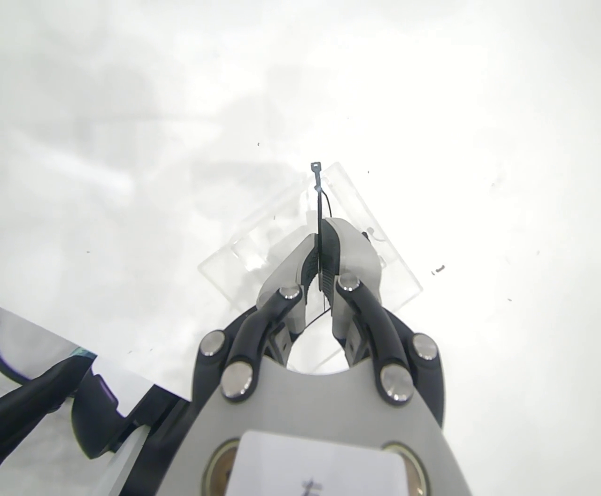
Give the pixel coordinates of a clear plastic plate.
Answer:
(253,254)

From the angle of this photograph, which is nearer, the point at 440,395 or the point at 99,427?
the point at 440,395

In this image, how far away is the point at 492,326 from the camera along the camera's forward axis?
185 millimetres

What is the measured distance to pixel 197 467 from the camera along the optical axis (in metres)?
0.04

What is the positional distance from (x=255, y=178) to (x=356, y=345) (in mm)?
116

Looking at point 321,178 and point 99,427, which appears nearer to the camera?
point 321,178

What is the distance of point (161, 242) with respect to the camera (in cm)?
14.2

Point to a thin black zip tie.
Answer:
[319, 206]

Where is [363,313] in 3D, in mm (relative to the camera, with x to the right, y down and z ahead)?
(16, 30, 75)

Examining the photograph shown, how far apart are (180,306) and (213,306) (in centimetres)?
2.3

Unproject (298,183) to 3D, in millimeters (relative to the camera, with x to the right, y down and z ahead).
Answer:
(-14, -33, 145)

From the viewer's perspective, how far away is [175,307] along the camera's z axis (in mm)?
151

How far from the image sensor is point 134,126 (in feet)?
0.42

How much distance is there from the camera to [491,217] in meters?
0.17

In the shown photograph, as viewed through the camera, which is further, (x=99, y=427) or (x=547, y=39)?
(x=99, y=427)

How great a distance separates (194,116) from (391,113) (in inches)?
5.11

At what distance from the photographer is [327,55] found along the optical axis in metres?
0.13

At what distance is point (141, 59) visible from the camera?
0.12 meters

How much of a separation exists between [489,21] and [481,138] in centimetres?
7.4
